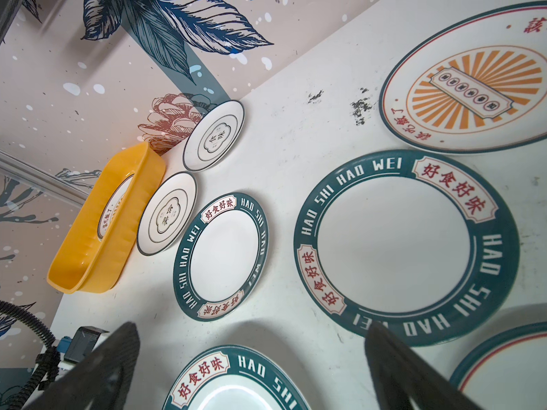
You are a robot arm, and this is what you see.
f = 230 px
sideways alignment to the lettered green-rimmed plate located at 222,249: Left by 42 millimetres
side offset the round white green-rimmed plate located at 407,245: Right by 147 millimetres
fingertips to the round white green-rimmed plate located at 407,245 along approach axis: 111 millimetres
